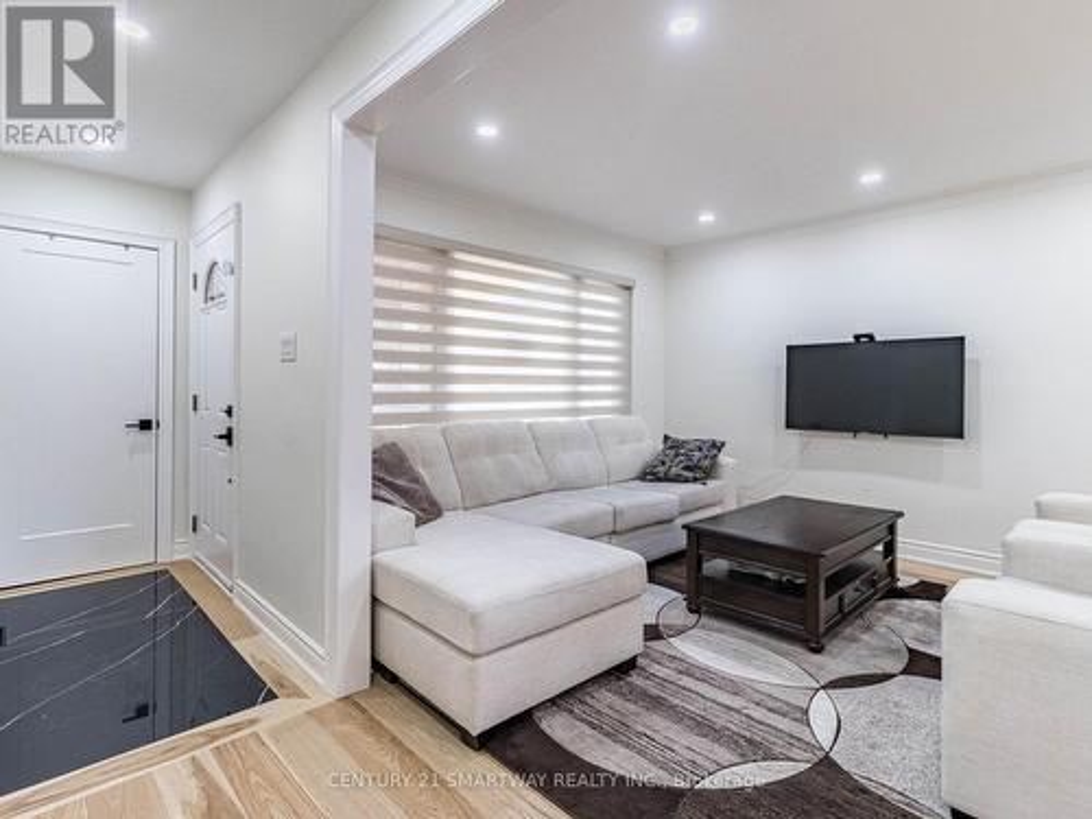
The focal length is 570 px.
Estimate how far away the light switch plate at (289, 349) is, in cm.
254.3
